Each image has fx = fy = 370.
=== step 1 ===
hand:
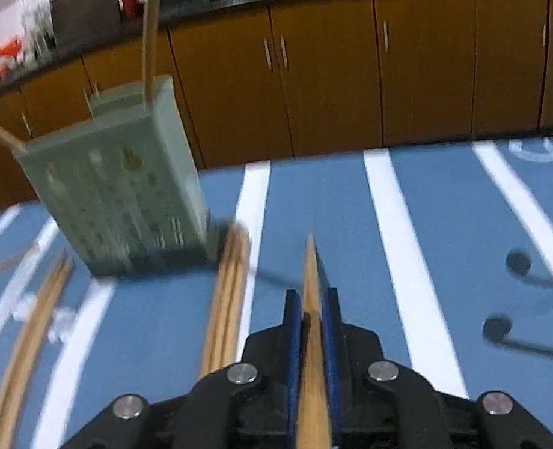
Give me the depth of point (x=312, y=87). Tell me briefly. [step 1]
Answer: 4.4 feet from the camera.
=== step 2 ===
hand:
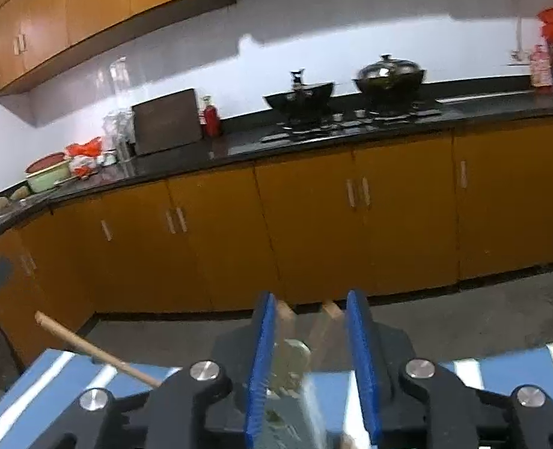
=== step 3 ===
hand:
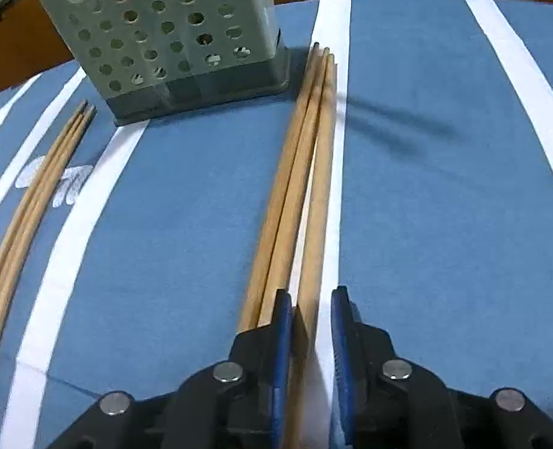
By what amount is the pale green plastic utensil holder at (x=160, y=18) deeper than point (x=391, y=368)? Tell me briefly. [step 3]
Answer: Roughly 0.3 feet farther from the camera.
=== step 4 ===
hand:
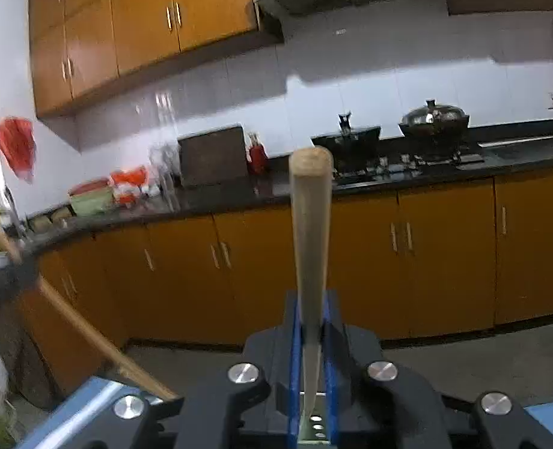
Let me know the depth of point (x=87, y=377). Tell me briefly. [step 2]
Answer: 1.7 feet or so.
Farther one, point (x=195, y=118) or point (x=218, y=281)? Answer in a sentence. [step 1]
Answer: My answer is point (x=195, y=118).
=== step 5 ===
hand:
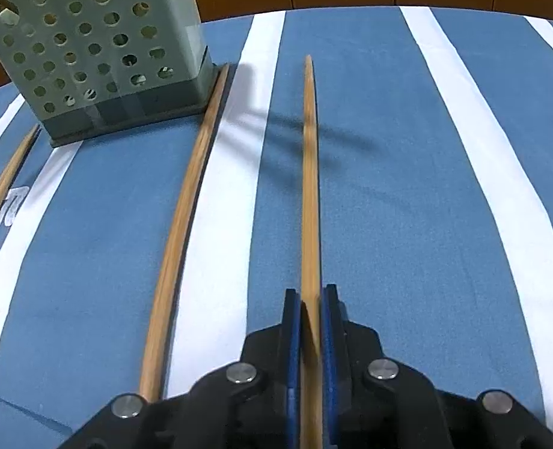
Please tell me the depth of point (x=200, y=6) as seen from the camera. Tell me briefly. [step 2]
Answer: Estimated at 5.2 feet.
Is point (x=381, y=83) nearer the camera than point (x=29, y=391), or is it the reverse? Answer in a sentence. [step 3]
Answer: I'd say point (x=29, y=391).
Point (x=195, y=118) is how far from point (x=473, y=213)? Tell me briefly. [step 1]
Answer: approx 4.2 feet
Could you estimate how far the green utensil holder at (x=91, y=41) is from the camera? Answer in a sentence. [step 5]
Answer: The depth is 0.6 feet.
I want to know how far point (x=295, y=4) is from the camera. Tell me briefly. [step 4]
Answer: 5.0 feet from the camera.
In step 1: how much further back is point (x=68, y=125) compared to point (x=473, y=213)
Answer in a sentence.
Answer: Depth difference is 3.6 feet.
